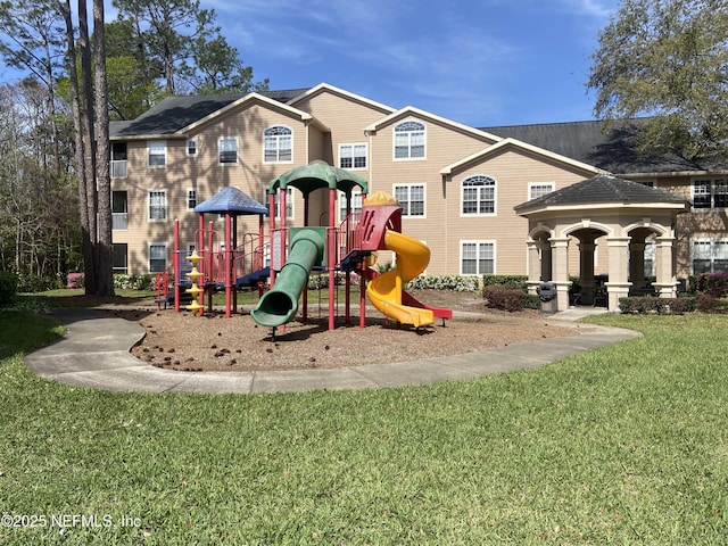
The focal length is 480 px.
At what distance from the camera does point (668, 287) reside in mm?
16672

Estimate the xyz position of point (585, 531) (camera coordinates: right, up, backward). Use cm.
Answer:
(138, -161, -300)

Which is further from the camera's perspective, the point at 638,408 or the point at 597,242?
the point at 597,242

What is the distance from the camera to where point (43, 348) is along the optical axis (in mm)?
8578

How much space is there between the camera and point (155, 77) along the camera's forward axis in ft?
166

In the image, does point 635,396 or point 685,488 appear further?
point 635,396

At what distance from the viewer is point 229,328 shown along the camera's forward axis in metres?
11.7

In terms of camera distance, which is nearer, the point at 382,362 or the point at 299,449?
the point at 299,449

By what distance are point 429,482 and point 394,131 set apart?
24.9 meters

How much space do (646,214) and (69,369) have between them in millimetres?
17309

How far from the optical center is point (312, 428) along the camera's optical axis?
4.73m

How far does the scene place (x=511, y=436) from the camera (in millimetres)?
4582

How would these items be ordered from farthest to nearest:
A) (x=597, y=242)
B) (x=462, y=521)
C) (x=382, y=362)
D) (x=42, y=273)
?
(x=42, y=273) → (x=597, y=242) → (x=382, y=362) → (x=462, y=521)

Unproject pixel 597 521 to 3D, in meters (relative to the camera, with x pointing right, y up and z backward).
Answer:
(1.51, -1.60, -3.11)

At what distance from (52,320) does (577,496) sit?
12.6m

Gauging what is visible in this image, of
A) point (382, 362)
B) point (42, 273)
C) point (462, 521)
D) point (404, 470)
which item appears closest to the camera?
point (462, 521)

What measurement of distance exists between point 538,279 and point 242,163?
57.2 feet

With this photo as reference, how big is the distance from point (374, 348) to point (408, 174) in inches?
741

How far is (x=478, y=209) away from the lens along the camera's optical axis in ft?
83.6

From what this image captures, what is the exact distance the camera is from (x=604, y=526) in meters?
3.06

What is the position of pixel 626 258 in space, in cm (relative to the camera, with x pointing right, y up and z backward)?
(900, 49, -1655)

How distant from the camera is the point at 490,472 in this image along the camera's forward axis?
3.78m

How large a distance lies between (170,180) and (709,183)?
29.5 m
